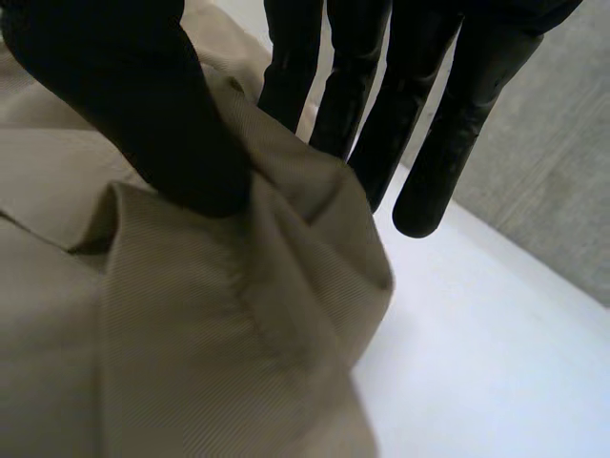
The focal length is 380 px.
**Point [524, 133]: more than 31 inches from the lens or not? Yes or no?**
no

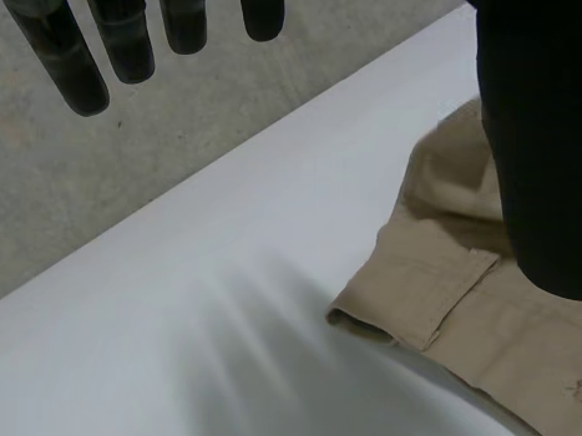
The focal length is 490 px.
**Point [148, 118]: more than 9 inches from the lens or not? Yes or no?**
yes

